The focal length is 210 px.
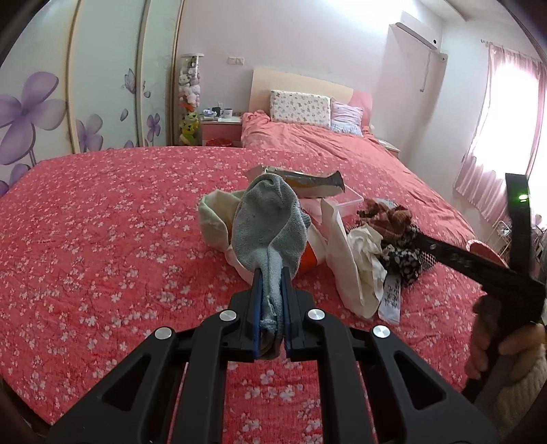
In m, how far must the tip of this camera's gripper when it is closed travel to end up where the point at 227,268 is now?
0.09

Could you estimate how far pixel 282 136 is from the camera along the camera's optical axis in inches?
61.16

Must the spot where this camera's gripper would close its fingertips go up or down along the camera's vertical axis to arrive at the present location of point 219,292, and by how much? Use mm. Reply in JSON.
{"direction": "down", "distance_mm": 30}

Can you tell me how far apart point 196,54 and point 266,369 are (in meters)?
2.48

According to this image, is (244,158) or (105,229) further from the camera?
(244,158)

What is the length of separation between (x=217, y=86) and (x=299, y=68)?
93.4 centimetres

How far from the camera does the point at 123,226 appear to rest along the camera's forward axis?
0.744ft

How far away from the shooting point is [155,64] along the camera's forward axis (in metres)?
1.24

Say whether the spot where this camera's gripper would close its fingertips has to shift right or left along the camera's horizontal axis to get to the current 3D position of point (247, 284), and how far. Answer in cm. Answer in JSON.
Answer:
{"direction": "left", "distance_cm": 2.5}

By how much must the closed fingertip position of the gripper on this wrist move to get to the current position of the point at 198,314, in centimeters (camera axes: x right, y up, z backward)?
(-6.4, -4.6, -3.3)

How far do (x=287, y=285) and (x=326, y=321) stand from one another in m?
0.03

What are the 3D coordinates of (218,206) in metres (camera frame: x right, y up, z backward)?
(-0.054, 0.016, -0.206)

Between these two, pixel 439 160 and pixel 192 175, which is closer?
pixel 192 175

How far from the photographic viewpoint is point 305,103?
1.95 meters

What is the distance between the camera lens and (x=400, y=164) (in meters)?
1.61

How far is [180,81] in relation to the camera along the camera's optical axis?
1.67 metres

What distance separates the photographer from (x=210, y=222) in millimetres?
181

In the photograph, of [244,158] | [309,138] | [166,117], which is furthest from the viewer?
[166,117]

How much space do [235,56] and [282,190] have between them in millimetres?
2443

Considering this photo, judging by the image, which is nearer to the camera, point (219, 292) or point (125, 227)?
point (219, 292)

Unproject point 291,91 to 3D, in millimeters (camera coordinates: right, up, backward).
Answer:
(204, 1427, -1972)

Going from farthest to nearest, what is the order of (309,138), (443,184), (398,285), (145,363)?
1. (443,184)
2. (309,138)
3. (398,285)
4. (145,363)

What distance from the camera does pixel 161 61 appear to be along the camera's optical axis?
1.33m

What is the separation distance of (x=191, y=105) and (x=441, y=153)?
3.23m

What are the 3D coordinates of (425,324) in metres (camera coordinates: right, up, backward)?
(0.177, -0.119, -0.175)

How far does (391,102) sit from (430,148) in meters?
0.91

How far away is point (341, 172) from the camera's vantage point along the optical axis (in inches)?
18.41
